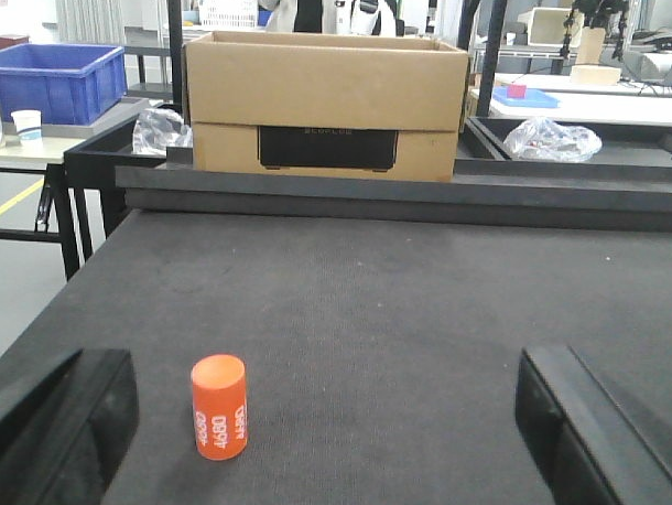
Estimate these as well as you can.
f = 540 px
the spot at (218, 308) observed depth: 71 centimeters.
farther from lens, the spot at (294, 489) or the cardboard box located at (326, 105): The cardboard box located at (326, 105).
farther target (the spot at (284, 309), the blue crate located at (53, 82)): The blue crate located at (53, 82).
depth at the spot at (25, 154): 137 centimeters.
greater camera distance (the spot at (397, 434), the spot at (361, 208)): The spot at (361, 208).
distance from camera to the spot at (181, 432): 52 centimeters.
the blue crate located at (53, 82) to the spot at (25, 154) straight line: 24 centimeters.
